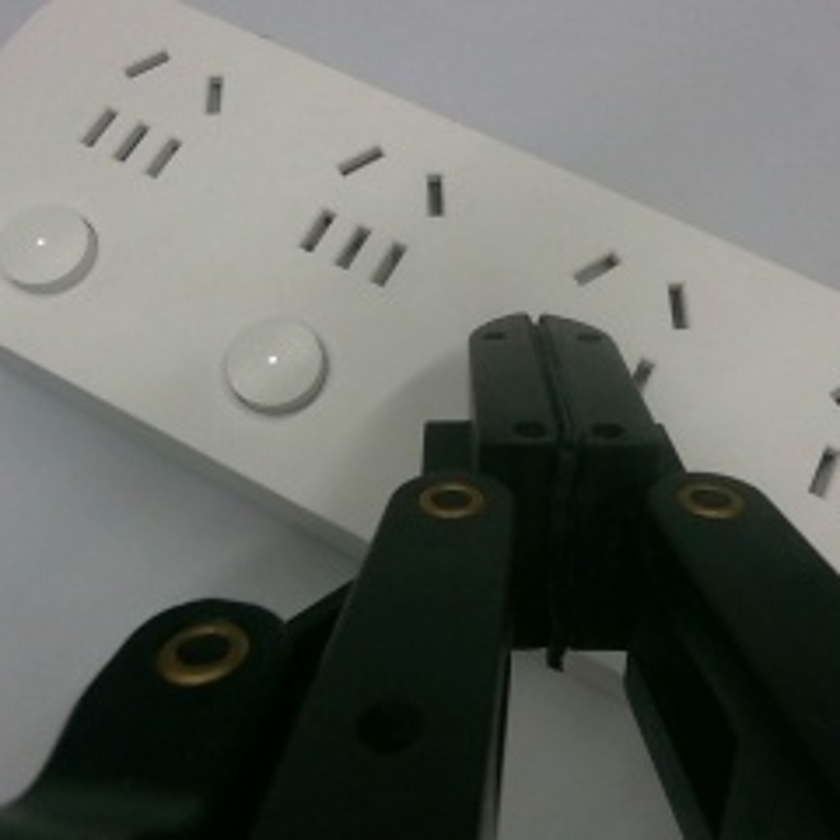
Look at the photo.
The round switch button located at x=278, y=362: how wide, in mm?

It measures about 14 mm.

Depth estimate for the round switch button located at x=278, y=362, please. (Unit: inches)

Approximately 4.4 in.

